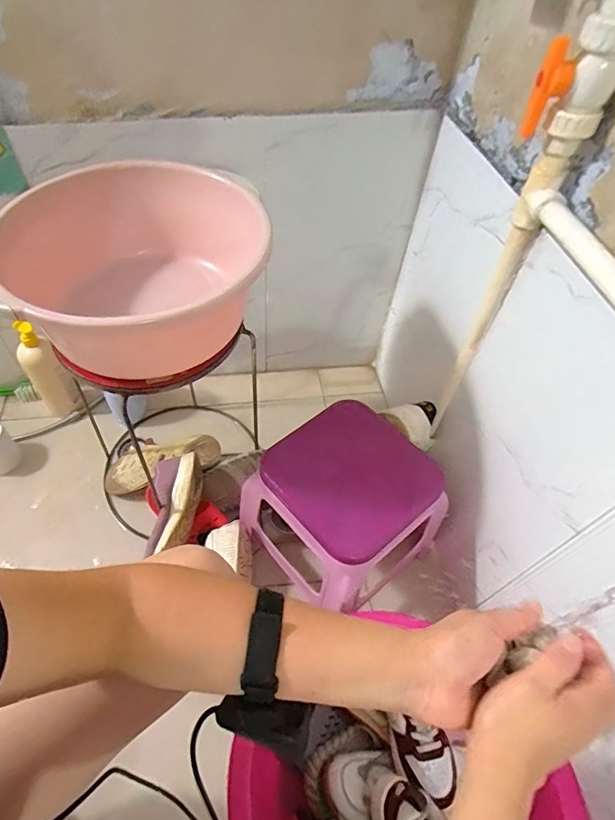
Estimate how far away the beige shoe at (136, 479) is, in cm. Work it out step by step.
Edges: (105, 481), (219, 443)
Real size across the line of sight ≈ 25.7 cm
Size in pixels = √((219 − 105)² + (481 − 443)²) = 120 px
Focal length ≈ 460 px
Depth = focal length × real size ÷ size in pixels = 460 × 25.7 ÷ 120 = 98.5 cm
